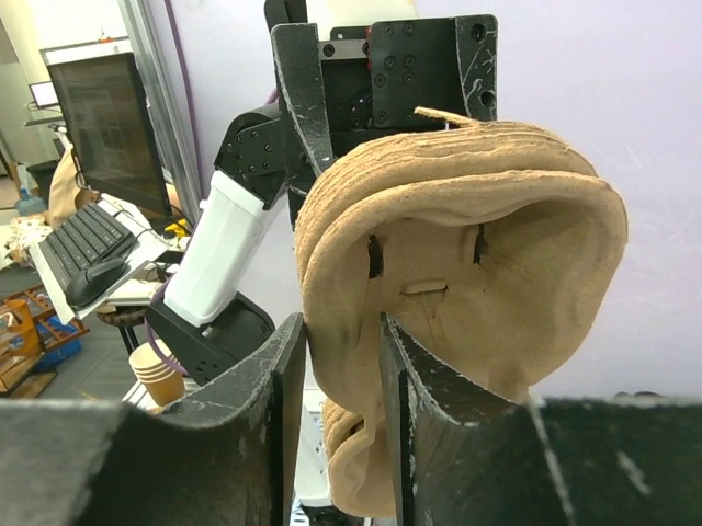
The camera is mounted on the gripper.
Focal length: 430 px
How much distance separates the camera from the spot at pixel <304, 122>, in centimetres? 19.4 centimetres
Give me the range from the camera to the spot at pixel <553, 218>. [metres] 0.142 metres
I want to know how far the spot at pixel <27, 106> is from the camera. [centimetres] 413.9 centimetres
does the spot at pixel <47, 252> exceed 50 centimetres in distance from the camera Yep
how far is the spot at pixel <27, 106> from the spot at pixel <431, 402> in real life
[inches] 211.5 inches
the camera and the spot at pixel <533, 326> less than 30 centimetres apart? Yep
